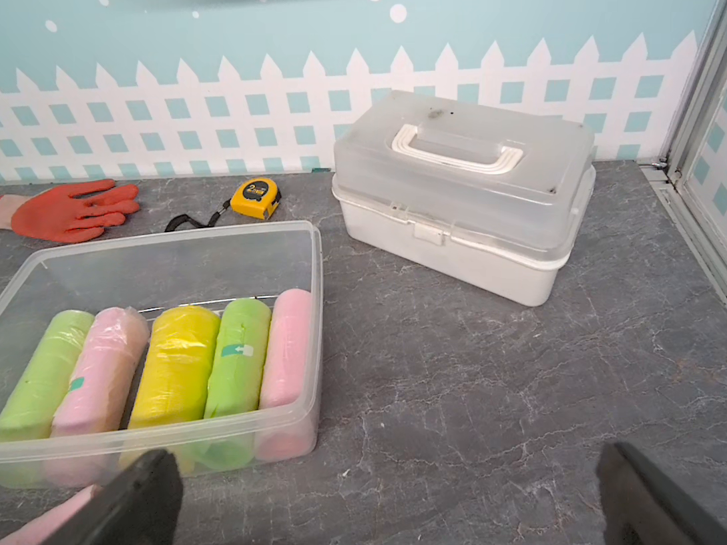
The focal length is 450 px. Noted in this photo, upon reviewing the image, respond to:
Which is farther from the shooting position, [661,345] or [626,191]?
[626,191]

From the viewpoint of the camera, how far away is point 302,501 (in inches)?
15.07

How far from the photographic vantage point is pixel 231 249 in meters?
0.48

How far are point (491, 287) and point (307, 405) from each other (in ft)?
0.80

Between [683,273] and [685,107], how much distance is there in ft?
0.84

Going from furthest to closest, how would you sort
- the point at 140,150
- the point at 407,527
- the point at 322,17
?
the point at 140,150 > the point at 322,17 > the point at 407,527

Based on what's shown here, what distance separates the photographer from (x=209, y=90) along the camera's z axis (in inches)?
25.24

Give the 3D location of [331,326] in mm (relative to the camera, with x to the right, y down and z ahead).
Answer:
(-33, 52, 490)

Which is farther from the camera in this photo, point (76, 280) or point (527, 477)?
point (76, 280)

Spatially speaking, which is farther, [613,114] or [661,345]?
[613,114]

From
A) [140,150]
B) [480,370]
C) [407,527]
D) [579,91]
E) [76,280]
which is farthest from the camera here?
[140,150]

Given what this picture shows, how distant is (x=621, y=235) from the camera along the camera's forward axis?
0.53 metres

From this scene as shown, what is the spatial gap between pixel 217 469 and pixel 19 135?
0.64 meters

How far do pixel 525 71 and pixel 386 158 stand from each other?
0.899 ft

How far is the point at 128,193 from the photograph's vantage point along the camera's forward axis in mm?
653

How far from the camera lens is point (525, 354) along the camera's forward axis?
1.450 ft

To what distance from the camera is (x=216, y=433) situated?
33.3 cm

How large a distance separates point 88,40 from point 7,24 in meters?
0.10

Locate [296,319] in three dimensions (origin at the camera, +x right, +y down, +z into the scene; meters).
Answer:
(-0.064, 0.040, 0.438)

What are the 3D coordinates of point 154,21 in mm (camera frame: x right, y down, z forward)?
(-276, -311, 580)

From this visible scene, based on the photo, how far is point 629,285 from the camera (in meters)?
0.48

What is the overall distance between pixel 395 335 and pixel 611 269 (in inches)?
10.11

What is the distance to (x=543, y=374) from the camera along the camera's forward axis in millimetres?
428
